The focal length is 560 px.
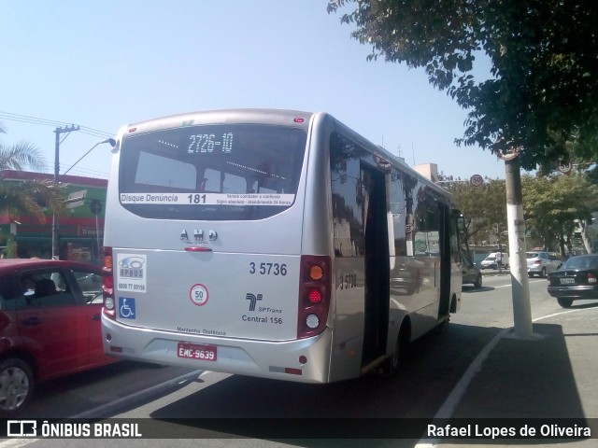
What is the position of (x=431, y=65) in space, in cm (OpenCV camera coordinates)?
(203, -243, 860)

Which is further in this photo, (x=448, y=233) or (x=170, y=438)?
(x=448, y=233)

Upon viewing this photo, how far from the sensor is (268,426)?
224 inches

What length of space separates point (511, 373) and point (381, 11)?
559cm

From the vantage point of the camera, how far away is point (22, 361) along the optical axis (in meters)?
5.94

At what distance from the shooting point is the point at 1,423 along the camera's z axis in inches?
220

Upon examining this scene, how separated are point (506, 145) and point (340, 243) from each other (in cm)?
381

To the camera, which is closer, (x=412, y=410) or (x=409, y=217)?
(x=412, y=410)

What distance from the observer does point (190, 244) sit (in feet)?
18.3

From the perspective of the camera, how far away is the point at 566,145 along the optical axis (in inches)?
405

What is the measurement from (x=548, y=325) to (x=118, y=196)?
34.1 ft

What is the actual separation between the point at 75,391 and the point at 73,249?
2586cm

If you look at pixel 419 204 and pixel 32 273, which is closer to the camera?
pixel 32 273

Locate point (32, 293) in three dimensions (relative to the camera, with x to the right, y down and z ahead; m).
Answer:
(-3.04, 0.79, 6.39)

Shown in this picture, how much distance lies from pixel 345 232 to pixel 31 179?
19.5 metres

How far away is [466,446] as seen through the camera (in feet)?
16.9

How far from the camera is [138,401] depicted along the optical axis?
21.2 ft

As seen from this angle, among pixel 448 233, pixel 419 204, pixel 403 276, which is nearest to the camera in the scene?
pixel 403 276

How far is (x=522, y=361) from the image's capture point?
29.0 ft

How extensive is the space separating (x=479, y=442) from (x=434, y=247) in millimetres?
5032

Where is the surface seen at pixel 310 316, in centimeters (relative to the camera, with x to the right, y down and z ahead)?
(11, 85, 512)

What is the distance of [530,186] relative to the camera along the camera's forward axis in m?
41.8

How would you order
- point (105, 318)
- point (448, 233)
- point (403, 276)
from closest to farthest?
1. point (105, 318)
2. point (403, 276)
3. point (448, 233)
